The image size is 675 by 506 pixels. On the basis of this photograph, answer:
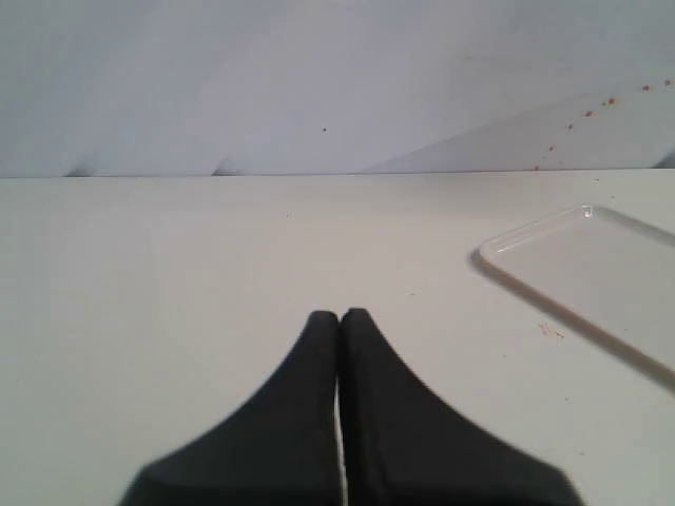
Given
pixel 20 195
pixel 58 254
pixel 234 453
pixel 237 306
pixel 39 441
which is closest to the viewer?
pixel 234 453

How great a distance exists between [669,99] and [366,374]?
70.9 cm

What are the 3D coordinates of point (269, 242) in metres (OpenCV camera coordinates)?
(-0.069, 0.014, 0.542)

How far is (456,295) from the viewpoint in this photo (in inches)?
17.95

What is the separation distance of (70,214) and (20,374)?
268 millimetres

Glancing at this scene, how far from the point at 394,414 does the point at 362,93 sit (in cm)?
58.8

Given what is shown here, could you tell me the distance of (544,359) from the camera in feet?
1.26

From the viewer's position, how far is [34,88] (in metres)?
0.62

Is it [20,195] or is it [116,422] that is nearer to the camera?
[116,422]

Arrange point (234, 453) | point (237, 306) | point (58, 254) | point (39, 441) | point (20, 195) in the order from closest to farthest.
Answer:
point (234, 453) < point (39, 441) < point (237, 306) < point (58, 254) < point (20, 195)

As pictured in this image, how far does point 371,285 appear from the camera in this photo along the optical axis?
0.47 metres

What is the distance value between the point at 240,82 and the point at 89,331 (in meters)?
0.34

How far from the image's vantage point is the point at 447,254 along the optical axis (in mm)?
517

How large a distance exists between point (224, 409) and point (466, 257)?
275mm

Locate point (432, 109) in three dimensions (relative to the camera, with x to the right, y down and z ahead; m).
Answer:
(0.120, -0.149, 0.643)

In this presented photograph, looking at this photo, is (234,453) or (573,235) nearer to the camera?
(234,453)

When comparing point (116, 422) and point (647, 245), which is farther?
point (647, 245)

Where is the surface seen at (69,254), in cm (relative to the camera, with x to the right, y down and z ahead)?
(-27.0, 2.5, 53.1)

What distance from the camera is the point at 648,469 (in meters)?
0.31

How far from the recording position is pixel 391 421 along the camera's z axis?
0.07 meters

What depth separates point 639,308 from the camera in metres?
0.44

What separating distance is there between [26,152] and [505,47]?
1.995 feet

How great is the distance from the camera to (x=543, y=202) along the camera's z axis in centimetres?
61.4
